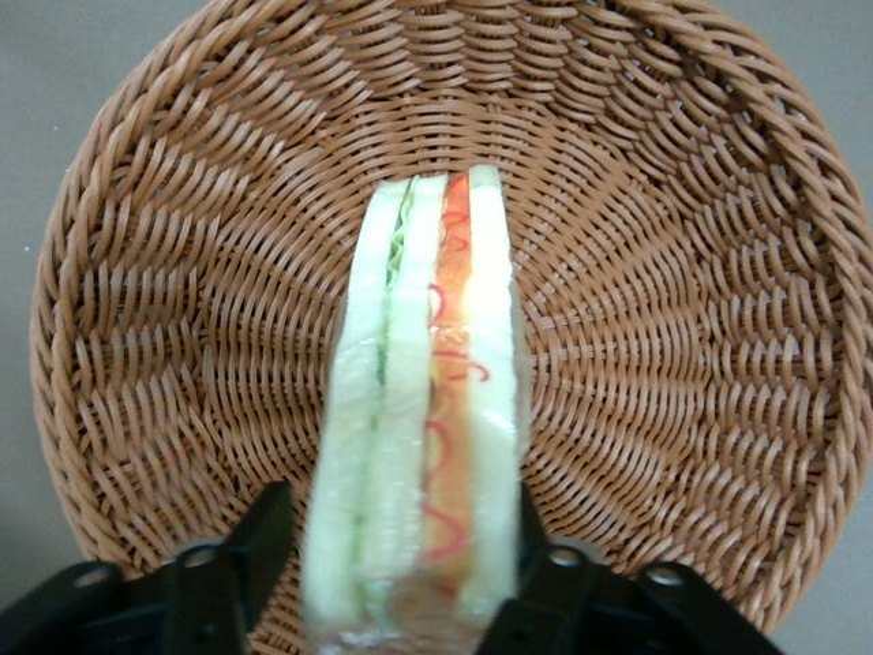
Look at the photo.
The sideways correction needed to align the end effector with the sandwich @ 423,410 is 0.008 meters right.
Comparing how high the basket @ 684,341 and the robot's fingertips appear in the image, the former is higher.
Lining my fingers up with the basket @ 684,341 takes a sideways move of 0.114 meters right.
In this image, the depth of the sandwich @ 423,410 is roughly 0.134 meters.
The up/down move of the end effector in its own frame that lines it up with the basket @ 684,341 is 0.039 meters up.
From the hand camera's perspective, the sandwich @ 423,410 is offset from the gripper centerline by 0.038 meters up.
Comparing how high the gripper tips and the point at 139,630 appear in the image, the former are higher.
